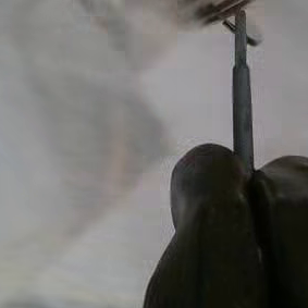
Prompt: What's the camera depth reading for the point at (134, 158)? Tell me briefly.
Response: The point at (134, 158) sits 705 mm from the camera.

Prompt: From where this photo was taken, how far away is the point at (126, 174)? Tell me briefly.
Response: The point at (126, 174) is at a depth of 706 mm.

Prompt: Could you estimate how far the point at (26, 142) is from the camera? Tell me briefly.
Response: The point at (26, 142) sits 790 mm from the camera.

